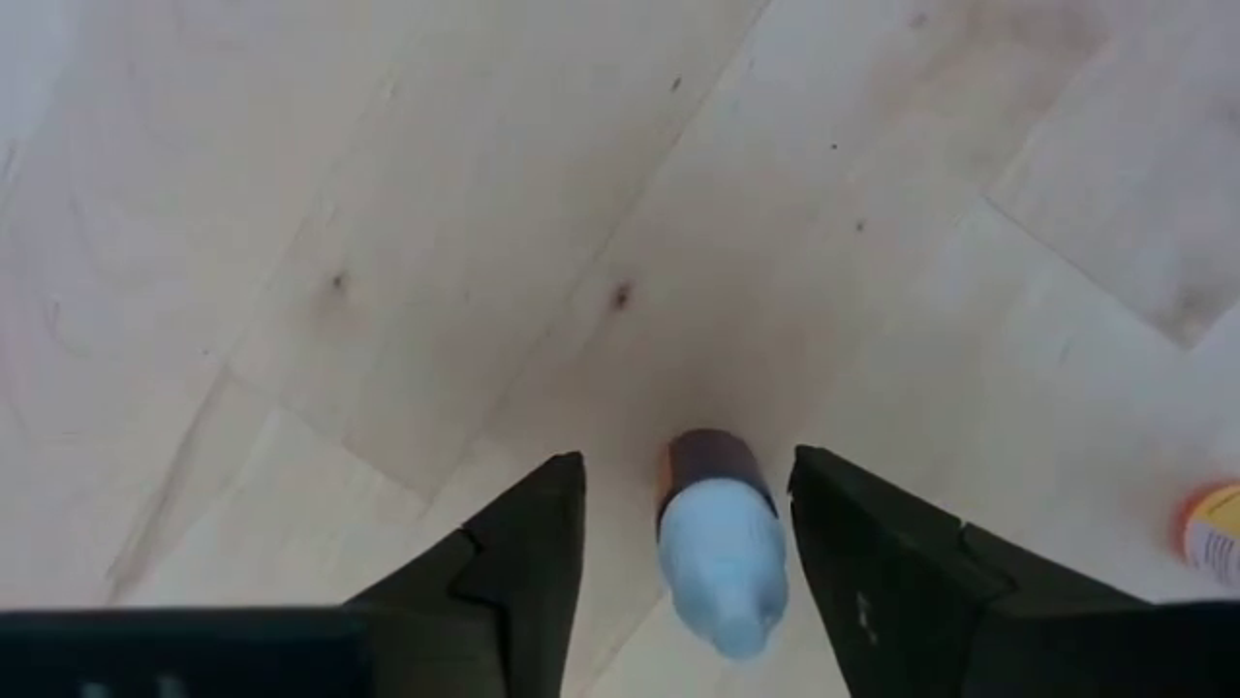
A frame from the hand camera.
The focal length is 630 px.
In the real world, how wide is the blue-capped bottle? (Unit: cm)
approximately 1.8 centimeters
